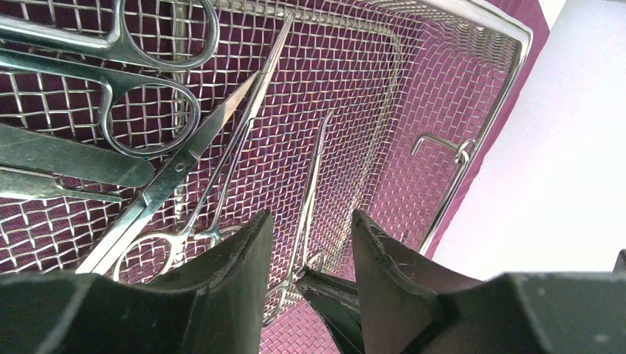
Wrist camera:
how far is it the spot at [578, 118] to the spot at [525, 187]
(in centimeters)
It's about 15.3 cm.
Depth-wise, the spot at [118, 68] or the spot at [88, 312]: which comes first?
The spot at [88, 312] is the nearer one.
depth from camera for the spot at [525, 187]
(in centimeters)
It's 63.7 cm away.
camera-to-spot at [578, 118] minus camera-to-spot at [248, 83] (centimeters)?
Approximately 43.7 cm.
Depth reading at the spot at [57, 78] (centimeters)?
Roughly 8.3 cm.
